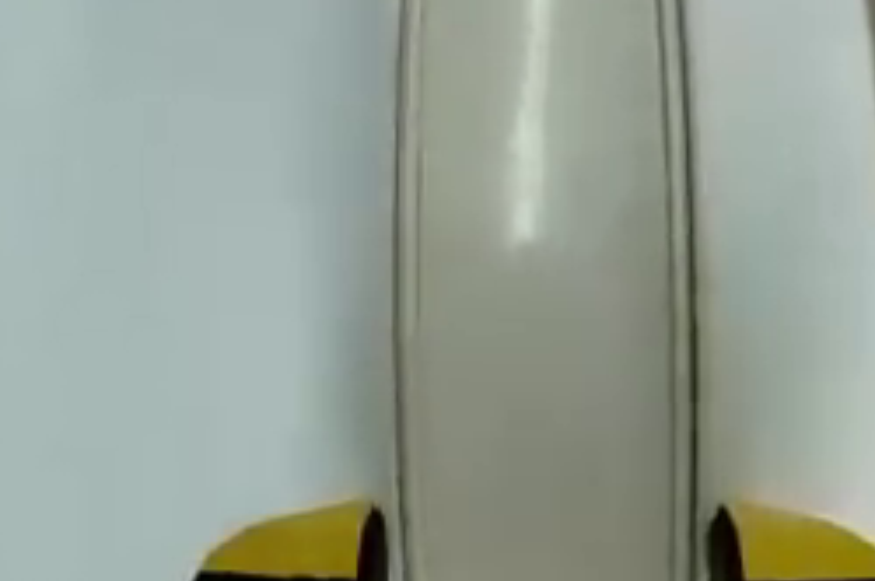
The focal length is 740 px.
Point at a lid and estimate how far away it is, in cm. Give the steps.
Pixel: (540, 145)
Edges: (402, 201), (689, 197)
Size in the image = √((689 − 402)² + (201 − 197)²) = 287 px
True size ≈ 5.0 cm
Distance from the camera = focal length × true size / size in the image = 740 × 5.0 / 287 = 12.9 cm
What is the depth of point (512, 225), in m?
0.126
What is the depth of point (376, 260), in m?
0.133
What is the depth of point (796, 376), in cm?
12.1
